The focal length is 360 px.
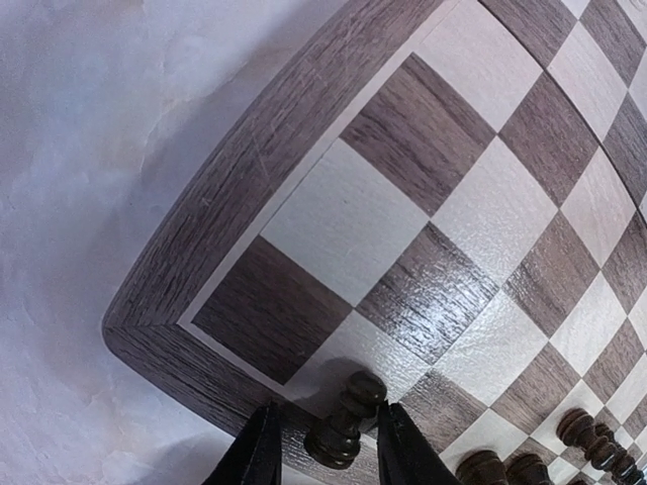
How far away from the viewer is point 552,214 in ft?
0.294

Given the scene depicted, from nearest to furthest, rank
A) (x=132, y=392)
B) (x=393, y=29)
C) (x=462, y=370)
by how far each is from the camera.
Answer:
1. (x=393, y=29)
2. (x=462, y=370)
3. (x=132, y=392)

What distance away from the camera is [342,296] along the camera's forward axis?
90mm

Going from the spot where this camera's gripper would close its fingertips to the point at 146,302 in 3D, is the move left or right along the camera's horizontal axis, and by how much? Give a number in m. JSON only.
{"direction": "left", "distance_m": 0.049}

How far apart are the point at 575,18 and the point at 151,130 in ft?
0.468

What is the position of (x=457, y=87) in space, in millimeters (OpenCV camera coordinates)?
(34, -40, 81)

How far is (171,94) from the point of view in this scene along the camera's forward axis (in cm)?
9.9

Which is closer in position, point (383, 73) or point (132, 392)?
point (383, 73)

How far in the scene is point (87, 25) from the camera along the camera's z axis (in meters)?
0.091

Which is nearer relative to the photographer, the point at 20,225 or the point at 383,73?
the point at 383,73

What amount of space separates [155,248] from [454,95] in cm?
8.5

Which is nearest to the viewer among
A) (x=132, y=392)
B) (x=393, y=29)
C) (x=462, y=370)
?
(x=393, y=29)

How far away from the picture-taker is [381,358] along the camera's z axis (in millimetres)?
94

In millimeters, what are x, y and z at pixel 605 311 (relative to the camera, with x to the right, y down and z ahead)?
(100, 25, 99)

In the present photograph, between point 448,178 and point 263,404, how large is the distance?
80 mm

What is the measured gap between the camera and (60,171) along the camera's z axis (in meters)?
0.100

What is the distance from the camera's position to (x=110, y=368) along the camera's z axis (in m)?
0.115

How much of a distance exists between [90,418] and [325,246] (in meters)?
0.131

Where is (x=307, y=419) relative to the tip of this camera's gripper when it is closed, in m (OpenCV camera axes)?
(-0.006, 0.001, 0.002)

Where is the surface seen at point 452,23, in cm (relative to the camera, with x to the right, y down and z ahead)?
(3.4, -5.8, 7.8)

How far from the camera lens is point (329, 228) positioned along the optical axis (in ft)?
0.282

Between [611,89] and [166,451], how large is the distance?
217 mm

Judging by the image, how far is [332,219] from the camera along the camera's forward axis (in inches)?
3.36

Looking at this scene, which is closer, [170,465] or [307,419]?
[307,419]

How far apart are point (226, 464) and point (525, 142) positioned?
10.8cm

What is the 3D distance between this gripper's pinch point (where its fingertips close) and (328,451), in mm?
9

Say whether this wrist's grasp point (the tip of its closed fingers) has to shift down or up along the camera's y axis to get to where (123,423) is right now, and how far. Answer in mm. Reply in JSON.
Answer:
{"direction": "down", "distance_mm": 25}
